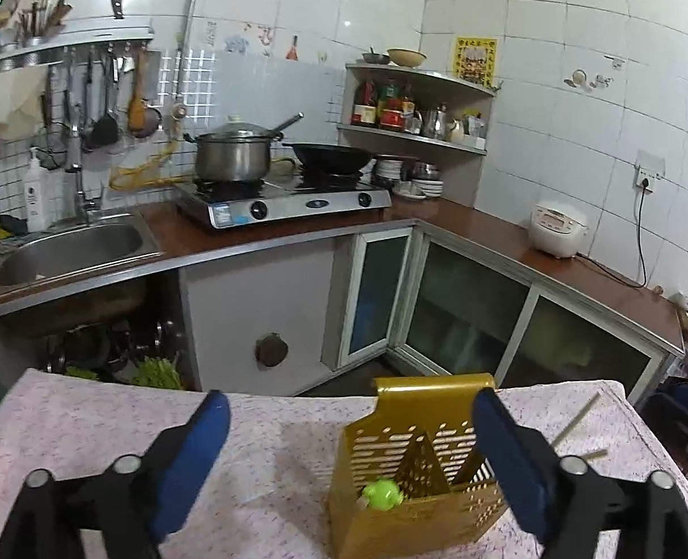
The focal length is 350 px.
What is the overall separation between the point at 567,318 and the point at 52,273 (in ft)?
4.833

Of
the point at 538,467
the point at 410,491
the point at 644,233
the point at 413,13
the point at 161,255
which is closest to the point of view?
the point at 538,467

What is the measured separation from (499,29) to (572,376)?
165.9 centimetres

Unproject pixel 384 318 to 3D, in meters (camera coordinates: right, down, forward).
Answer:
(0.177, 0.167, 1.508)

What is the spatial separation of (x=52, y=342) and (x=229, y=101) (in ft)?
3.659

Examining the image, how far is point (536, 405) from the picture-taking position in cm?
45.3

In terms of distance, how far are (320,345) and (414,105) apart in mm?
1275

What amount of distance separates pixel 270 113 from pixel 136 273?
3.179ft

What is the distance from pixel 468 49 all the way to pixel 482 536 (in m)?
2.010

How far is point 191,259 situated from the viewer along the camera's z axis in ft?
2.556

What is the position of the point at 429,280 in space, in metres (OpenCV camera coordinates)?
(0.346, 0.001, 1.405)

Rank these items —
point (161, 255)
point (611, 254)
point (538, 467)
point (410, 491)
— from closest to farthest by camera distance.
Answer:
1. point (538, 467)
2. point (410, 491)
3. point (161, 255)
4. point (611, 254)

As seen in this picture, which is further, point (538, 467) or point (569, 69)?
point (569, 69)

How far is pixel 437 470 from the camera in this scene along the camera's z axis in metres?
0.251

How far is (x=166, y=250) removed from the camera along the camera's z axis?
0.786 meters

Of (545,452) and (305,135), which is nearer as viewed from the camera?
(545,452)

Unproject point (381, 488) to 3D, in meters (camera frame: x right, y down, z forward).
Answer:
(0.021, 0.118, 0.173)

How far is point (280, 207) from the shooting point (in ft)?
3.250

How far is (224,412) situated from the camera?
0.105 metres

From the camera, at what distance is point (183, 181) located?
1187 mm

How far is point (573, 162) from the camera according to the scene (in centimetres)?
128.2

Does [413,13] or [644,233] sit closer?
[644,233]

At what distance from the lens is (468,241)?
118.3 cm
